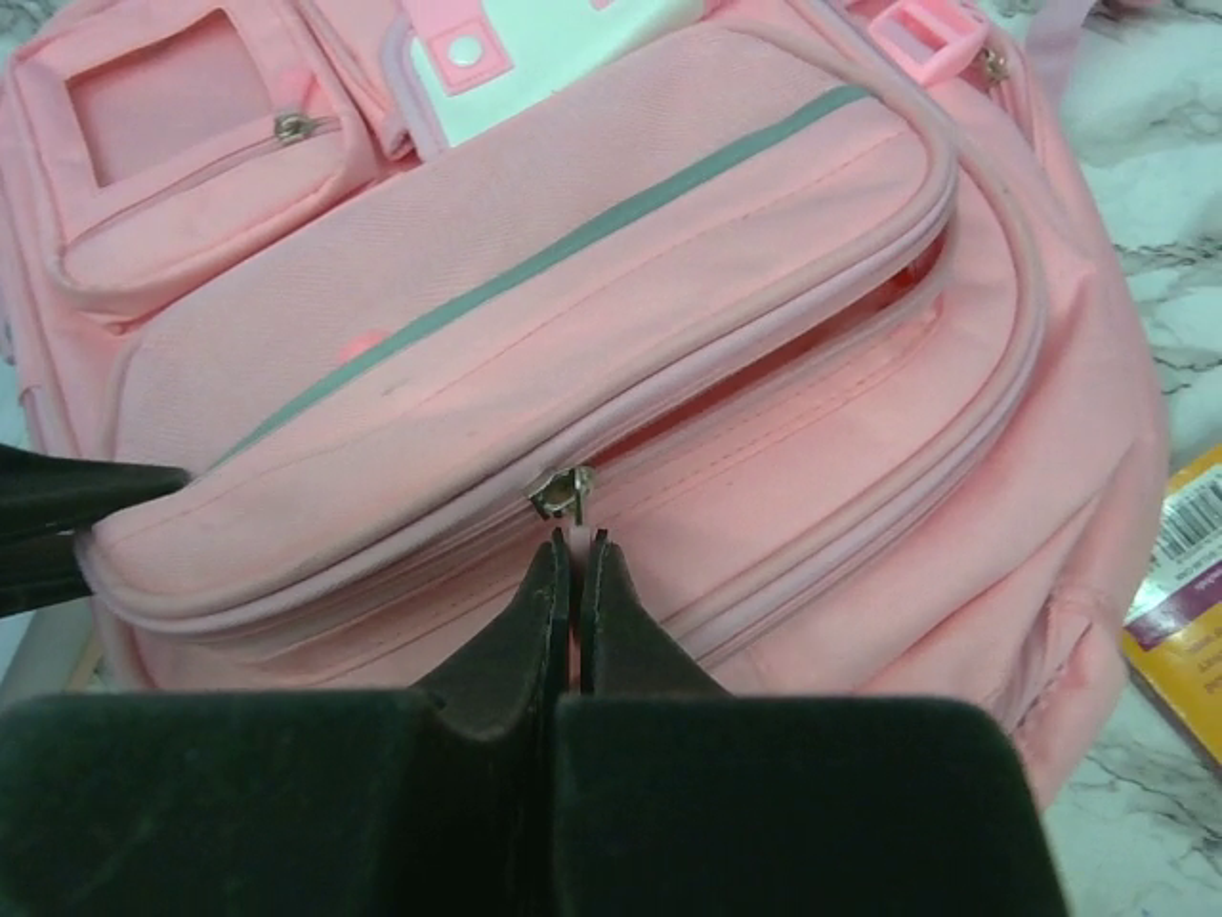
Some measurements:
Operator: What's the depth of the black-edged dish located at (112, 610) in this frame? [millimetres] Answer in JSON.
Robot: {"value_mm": null}
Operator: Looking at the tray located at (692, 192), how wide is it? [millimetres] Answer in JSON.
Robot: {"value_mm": null}
